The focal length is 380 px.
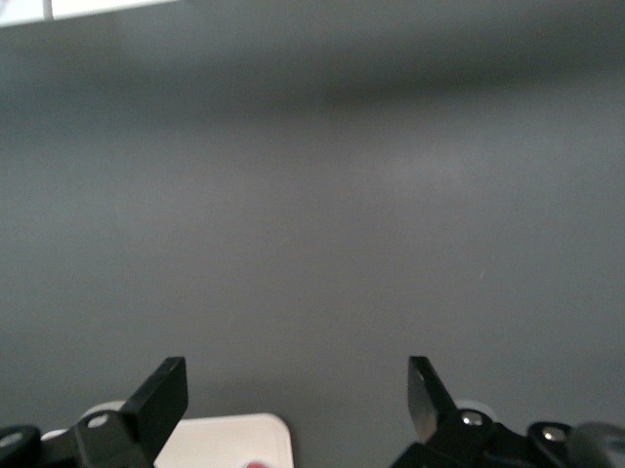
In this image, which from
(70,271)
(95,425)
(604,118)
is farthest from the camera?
(70,271)

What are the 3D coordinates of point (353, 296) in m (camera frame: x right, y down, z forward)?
(0.049, 0.085, 0.514)

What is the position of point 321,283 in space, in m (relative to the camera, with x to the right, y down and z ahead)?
(0.007, 0.067, 0.518)

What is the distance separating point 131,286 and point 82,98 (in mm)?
291

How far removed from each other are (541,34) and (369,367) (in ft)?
1.682

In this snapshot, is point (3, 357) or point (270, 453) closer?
point (270, 453)

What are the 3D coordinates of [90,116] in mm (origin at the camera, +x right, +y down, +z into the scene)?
(-337, -176, 555)

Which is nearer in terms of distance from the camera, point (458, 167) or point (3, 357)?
point (458, 167)

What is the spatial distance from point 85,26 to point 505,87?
0.620 metres

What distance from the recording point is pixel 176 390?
0.433 feet

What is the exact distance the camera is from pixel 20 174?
1.837ft

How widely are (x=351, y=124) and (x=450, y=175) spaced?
0.154 metres

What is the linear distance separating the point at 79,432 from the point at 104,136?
559 mm

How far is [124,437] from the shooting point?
0.314ft

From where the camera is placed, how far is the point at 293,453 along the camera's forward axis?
1.677 ft

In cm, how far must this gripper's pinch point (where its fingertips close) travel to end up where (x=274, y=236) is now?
37.8

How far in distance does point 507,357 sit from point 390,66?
0.427 metres

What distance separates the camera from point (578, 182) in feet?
1.635

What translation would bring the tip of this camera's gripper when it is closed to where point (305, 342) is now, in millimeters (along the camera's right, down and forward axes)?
(-6, 95, 362)

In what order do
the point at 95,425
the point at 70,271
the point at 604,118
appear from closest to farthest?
the point at 95,425, the point at 604,118, the point at 70,271

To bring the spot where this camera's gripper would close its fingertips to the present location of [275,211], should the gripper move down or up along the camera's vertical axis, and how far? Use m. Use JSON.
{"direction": "up", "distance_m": 0.086}

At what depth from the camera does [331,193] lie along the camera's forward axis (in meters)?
0.523

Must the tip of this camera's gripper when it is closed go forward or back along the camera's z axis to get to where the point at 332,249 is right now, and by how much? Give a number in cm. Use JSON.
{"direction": "forward", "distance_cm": 36.4}

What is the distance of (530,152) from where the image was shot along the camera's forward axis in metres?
0.505

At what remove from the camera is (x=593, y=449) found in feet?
0.271

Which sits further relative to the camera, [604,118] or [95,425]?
[604,118]

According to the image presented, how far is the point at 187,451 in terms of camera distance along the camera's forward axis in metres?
0.521
